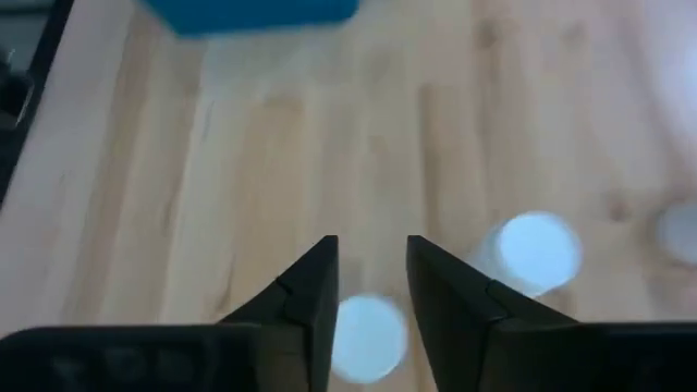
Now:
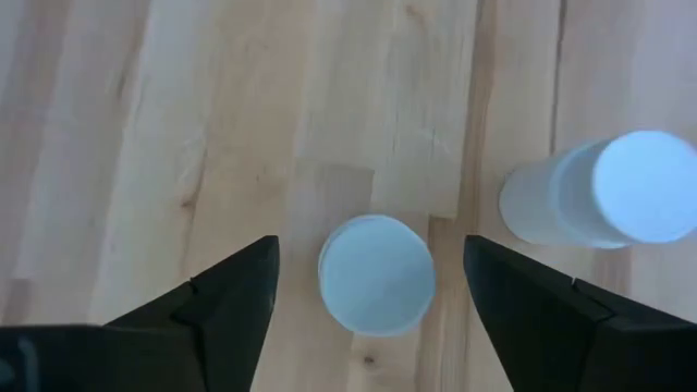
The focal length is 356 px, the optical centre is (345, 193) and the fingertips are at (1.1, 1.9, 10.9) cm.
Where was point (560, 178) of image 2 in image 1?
[486, 248]
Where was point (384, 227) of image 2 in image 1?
[371, 306]
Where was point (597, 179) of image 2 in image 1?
[503, 247]
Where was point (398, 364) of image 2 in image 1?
out of view
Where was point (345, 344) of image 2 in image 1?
out of view
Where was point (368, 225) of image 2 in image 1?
[361, 305]
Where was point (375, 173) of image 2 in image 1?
[363, 262]
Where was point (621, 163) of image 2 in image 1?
[519, 237]
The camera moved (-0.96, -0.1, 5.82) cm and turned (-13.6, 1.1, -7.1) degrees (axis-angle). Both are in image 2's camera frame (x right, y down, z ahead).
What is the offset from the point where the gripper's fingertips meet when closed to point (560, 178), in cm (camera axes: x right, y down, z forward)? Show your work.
Same point in image 1: (486, 248)
Lens distortion: small
Corrected for the turn = (486, 248) rotated by (13.6, -1.1, 7.1) degrees = (474, 179)
Parallax in x = 474 - 560 = -86 px
Pixels from centre = 474 - 345 = 129 px
Depth = (focal length * move right - pixels from centre * move ahead) / parallax = (356 * (-0.96) - 129 * 5.82) / (-86) = (-341.76 - 750.78) / (-86) = -1092.54 / (-86) = 12.7 cm
Right of the camera = (x - centre x) * depth / focal length = (560 - 345) * 12.7 / 356 = 7.7 cm
Down from the camera = (y - centre y) * depth / focal length = (178 - 193) * 12.7 / 356 = -0.5 cm
Offset = (right, down, depth) - fingertips = (7.7, -0.5, 12.7) - (1.1, 1.9, 10.9) = (6.6, -2.4, 1.8) cm
Between the fingers? no
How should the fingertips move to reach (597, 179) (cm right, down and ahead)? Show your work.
Same point in image 1: (503, 247)
Lens distortion: small
Corrected for the turn = (503, 247) rotated by (13.6, -1.1, 7.1) degrees = (490, 180)
Parallax in x = 490 - 597 = -107 px
Pixels from centre = 490 - 345 = 145 px
Depth = (focal length * move right - pixels from centre * move ahead) / parallax = (356 * (-0.96) - 145 * 5.82) / (-107) = (-341.76 - 843.9) / (-107) = -1185.66 / (-107) = 11.1 cm
Right of the camera ~ 8.0 cm
Down from the camera ~ -0.5 cm
Offset = (right, down, depth) - fingertips = (8.0, -0.5, 11.1) - (1.1, 1.9, 10.9) = (6.9, -2.4, 0.2) cm
Between the fingers? no
